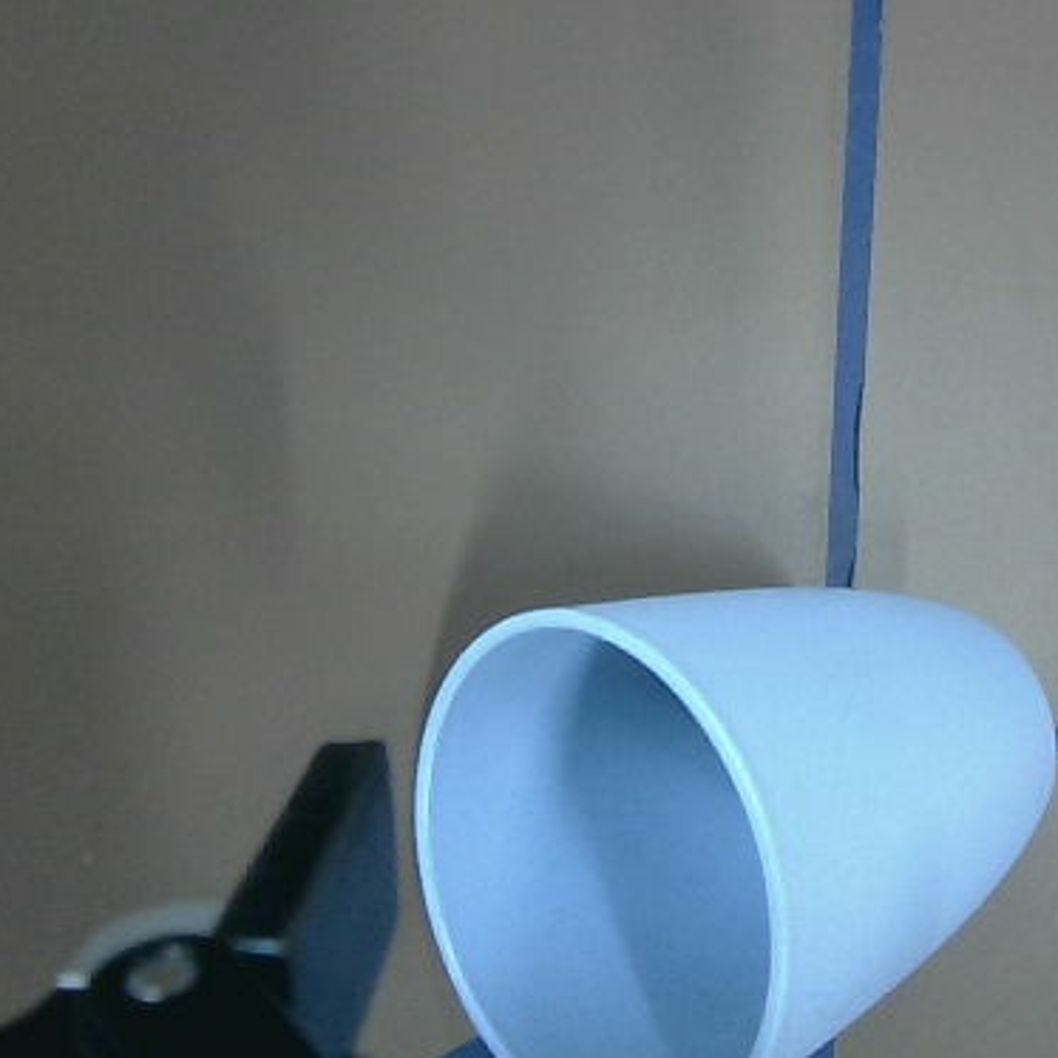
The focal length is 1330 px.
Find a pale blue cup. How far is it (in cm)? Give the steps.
Location: (633, 846)
Opposite edges: (422, 880), (1025, 840)
Size in pixels = sqrt((1025 - 422)^2 + (880 - 840)^2) = 604 px
Real size ≈ 10.6 cm
Distance from the camera = focal length * real size / size in pixels = 1330 * 10.6 / 604 = 23.3 cm
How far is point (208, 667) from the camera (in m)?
0.197
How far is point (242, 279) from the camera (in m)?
0.190
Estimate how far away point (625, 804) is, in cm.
24.9
